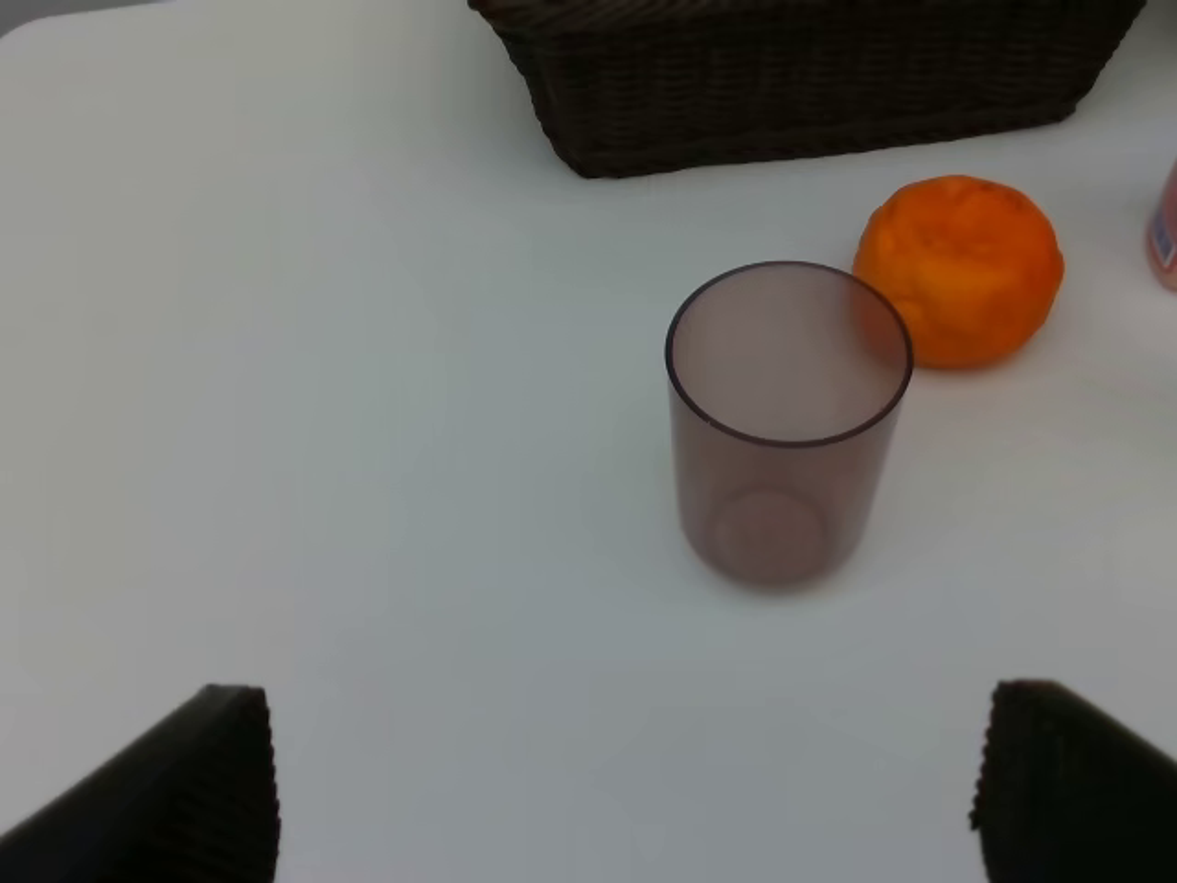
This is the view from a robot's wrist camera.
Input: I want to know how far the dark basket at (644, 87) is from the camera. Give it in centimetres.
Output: 46.9 centimetres
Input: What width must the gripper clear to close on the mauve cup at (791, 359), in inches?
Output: 2.6 inches
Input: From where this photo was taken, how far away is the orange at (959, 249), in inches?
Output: 16.4 inches
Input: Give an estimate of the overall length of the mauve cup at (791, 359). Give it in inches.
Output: 4.2 inches
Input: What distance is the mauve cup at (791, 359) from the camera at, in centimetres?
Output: 37.7 centimetres
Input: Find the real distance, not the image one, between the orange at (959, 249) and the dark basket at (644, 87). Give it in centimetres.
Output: 14.7 centimetres
